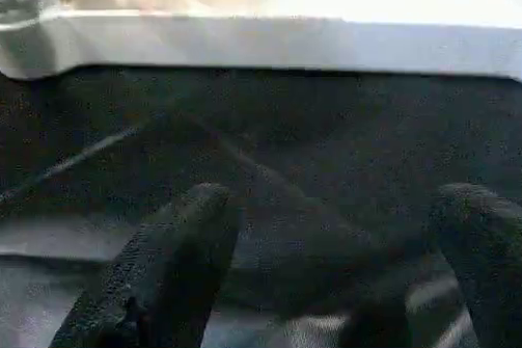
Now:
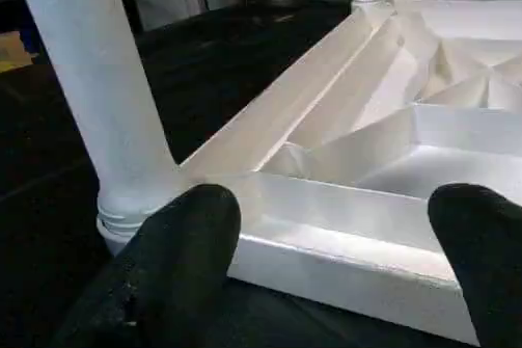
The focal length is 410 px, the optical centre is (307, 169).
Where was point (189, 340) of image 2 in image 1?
on the gripper
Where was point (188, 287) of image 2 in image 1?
on the gripper
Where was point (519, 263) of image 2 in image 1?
on the gripper
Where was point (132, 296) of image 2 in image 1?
on the gripper
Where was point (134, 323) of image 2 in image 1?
on the gripper
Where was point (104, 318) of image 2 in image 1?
on the gripper
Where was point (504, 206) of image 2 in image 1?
on the gripper
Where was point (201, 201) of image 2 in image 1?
on the gripper
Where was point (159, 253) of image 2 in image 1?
on the gripper
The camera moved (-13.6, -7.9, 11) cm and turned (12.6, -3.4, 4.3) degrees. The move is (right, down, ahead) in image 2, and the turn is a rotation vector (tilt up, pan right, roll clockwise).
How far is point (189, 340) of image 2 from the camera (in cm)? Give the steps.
In image 1: it moves with the camera, so can't triangulate
Depth ≈ 7.5 cm
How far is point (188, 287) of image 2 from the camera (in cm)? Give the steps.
In image 1: it moves with the camera, so can't triangulate
Depth ≈ 7.5 cm
